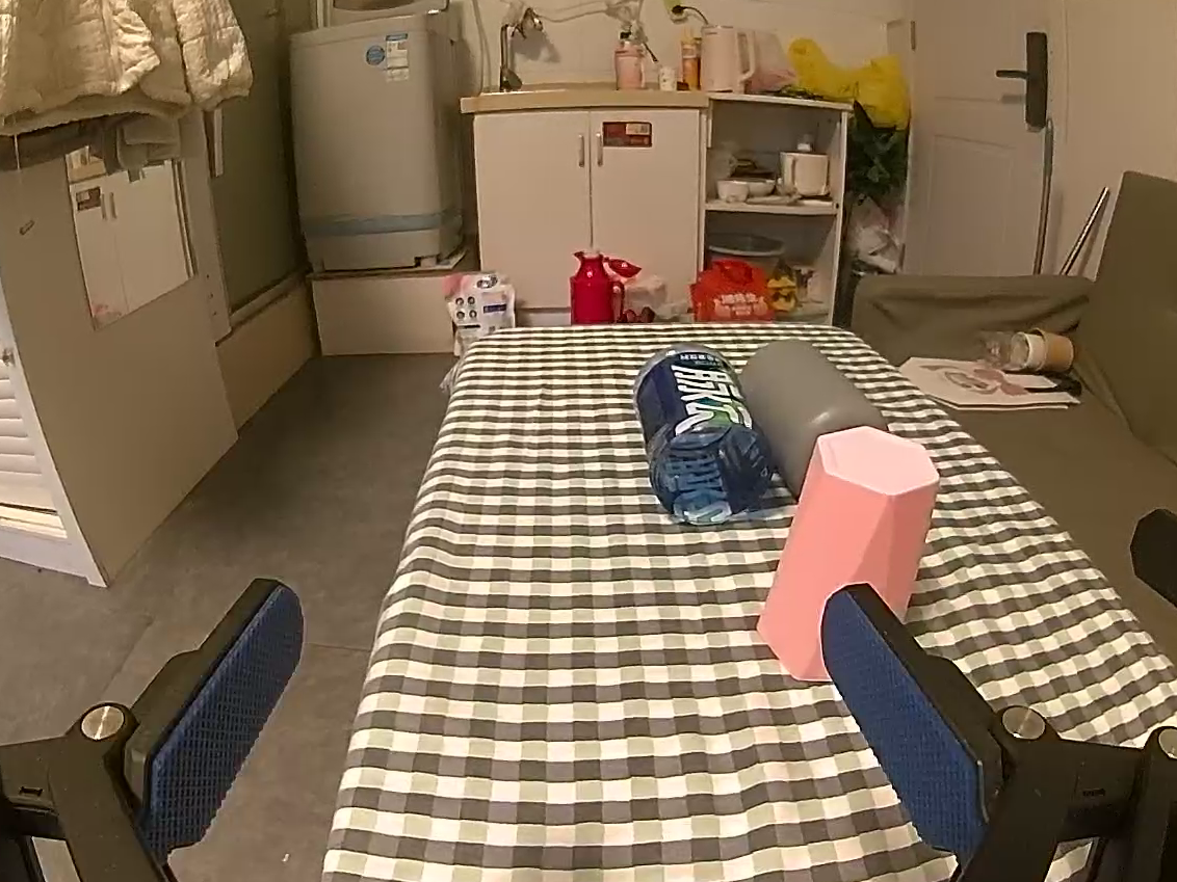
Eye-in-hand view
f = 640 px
- I'd like to know the width of the blue labelled bottle at (707,456). [millimetres]
- about 57 mm
- Could you estimate how far the blue labelled bottle at (707,456) is from the camera, in millimetres?
- about 327 mm
